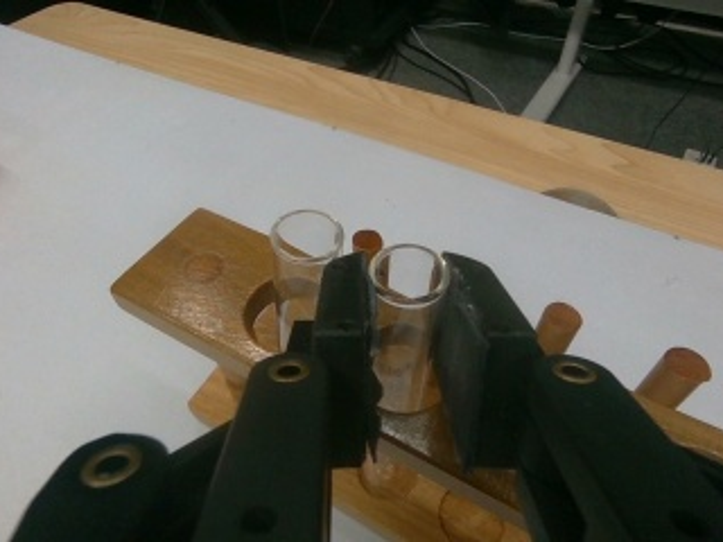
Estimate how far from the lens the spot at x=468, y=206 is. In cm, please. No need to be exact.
around 26 centimeters

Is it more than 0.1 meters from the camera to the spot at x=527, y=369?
no

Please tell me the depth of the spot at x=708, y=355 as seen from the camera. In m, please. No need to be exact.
around 0.20 meters

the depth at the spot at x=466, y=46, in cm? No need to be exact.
around 168 centimeters

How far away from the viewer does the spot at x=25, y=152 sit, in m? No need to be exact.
around 0.31 meters

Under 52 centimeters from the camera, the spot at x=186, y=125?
yes

